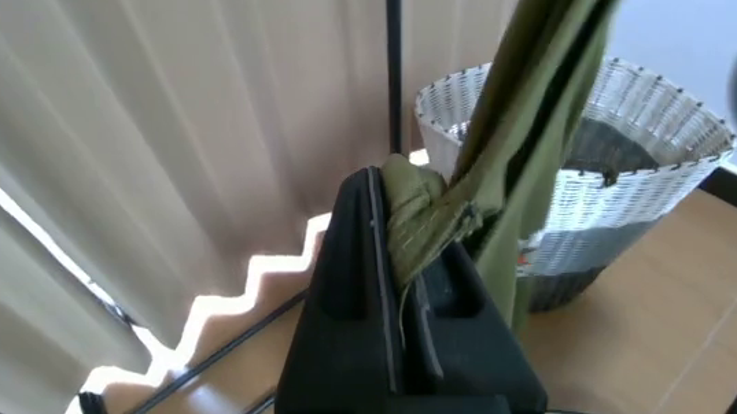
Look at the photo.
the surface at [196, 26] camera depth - 26 inches
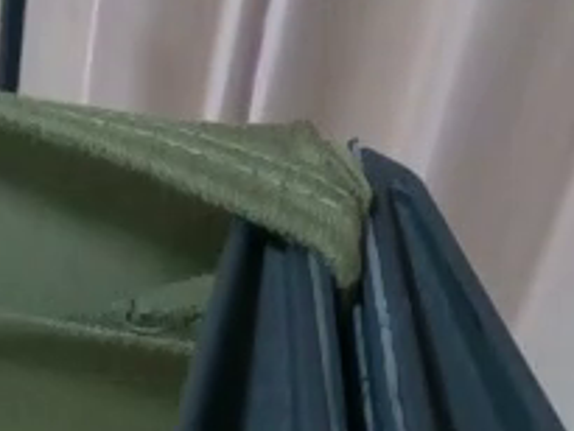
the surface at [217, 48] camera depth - 32 inches
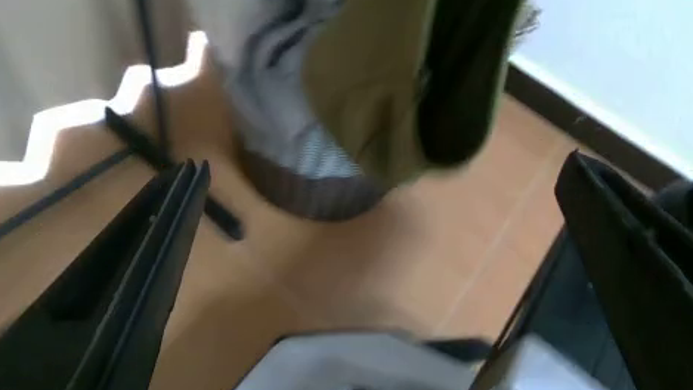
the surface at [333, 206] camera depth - 36 inches
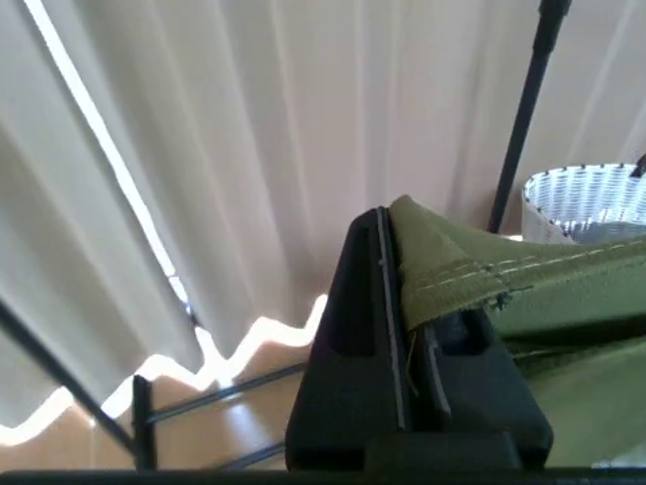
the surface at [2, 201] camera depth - 27 inches
